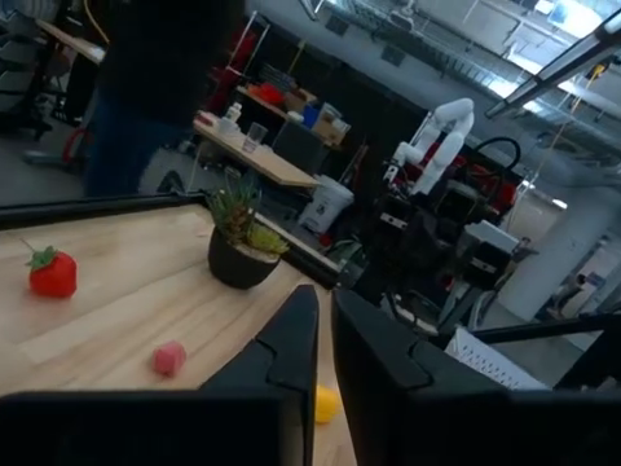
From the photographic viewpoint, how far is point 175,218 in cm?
66.5

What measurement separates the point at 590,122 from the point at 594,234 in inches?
45.10

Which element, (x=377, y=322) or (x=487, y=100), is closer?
(x=377, y=322)

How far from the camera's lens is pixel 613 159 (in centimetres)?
438.3

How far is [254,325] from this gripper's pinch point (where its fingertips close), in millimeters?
412

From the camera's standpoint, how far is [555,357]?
4.280 metres

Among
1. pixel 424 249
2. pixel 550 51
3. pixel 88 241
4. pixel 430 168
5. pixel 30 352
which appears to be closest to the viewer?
pixel 30 352

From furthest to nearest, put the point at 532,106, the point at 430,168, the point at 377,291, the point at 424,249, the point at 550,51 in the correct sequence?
1. the point at 532,106
2. the point at 550,51
3. the point at 430,168
4. the point at 377,291
5. the point at 424,249

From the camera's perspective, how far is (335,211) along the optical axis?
5.115 m

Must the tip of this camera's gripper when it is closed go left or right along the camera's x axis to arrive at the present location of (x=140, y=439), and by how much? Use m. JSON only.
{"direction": "left", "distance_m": 0.018}

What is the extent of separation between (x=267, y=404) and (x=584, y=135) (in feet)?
16.958

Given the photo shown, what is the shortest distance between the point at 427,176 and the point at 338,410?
6.920 feet

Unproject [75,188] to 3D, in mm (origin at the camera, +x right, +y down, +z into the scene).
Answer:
(-1522, -289, 2617)

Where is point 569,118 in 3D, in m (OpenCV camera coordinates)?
(2.578, -1.141, 4.311)

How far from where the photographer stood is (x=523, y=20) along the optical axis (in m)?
3.692

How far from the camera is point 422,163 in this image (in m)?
2.434

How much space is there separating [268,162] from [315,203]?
2.898 m

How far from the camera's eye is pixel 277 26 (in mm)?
4762

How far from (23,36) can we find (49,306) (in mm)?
2950

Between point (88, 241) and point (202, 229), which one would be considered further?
point (202, 229)

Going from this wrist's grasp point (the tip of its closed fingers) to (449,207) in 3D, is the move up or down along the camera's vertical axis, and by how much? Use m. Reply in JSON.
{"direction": "up", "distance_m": 0.056}

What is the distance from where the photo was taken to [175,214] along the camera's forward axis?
68.2 centimetres

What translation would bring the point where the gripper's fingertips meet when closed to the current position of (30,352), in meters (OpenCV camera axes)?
(-0.208, 0.067, 0.181)

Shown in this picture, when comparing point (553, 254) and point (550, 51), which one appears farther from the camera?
point (553, 254)

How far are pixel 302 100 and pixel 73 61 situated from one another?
2.356 metres

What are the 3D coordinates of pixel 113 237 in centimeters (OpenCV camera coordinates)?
(-24.3, 0.6, 50.1)

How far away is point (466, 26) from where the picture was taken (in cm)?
398.5
